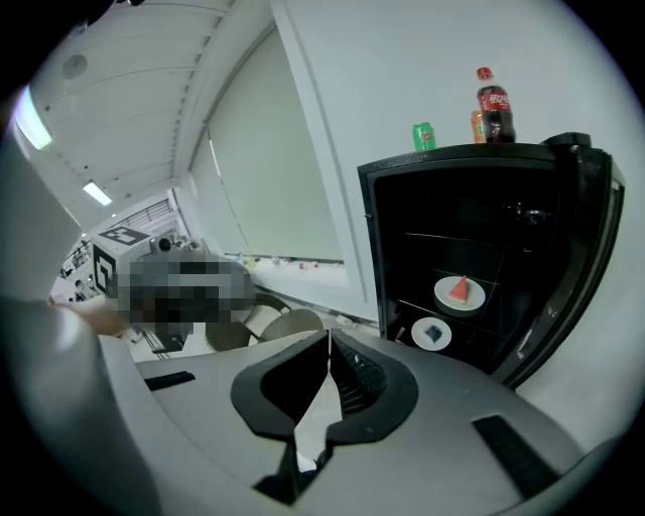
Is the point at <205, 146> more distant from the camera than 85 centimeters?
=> yes
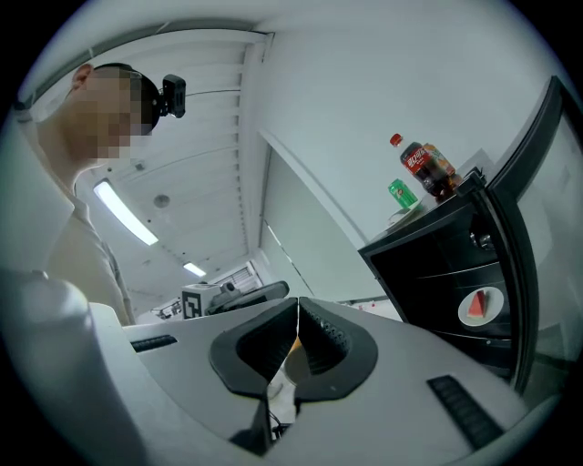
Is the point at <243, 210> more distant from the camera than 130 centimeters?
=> yes
